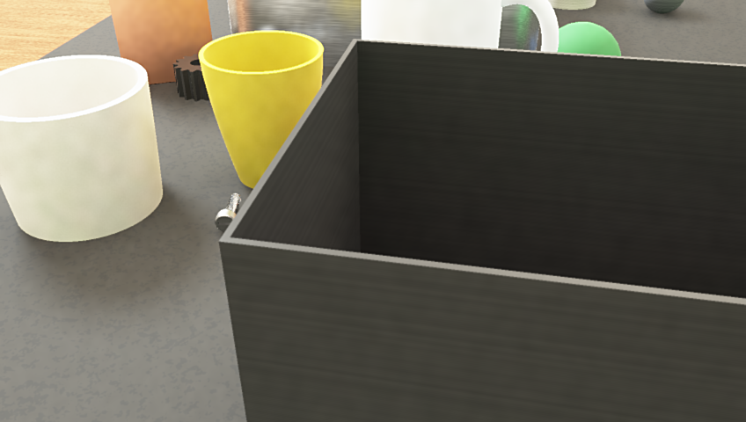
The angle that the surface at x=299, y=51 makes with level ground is 85°.
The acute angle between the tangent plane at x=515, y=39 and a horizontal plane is 90°.
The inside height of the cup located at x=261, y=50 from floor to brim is 7.0 cm.
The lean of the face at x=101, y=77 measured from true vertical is 2°.
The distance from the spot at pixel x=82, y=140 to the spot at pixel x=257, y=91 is 8.7 cm.
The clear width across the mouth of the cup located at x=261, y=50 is 6.2 cm.
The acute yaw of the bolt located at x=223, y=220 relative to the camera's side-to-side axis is 87°.
